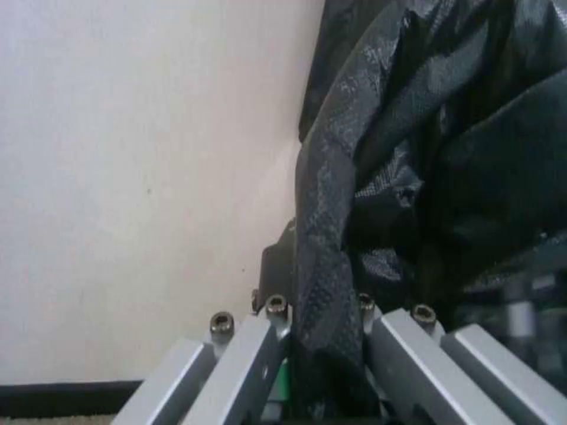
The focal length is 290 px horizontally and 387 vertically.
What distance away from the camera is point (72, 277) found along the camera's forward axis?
418mm

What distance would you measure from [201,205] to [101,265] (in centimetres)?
16.4

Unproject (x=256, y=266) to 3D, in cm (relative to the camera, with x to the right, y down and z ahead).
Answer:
(-4.1, 6.1, 45.8)

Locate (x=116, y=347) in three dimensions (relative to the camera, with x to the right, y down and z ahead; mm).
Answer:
(-280, 166, 479)

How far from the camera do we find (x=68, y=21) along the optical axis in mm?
303

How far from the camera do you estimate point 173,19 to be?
317 millimetres

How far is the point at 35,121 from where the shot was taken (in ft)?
1.09

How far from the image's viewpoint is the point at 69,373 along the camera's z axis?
0.48m

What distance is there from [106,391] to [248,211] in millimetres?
363

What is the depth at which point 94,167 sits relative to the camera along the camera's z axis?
14.34 inches

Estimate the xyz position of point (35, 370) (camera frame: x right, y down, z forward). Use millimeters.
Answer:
(-409, 193, 471)

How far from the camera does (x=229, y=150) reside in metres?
0.38

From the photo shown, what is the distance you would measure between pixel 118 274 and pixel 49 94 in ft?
0.65

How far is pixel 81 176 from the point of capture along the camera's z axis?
0.36m

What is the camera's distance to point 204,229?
0.42 m

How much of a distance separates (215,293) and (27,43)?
32.9 centimetres

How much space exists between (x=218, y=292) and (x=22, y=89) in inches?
12.31

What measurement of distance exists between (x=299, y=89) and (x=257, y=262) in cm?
20.7

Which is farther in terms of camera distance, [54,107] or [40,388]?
[40,388]
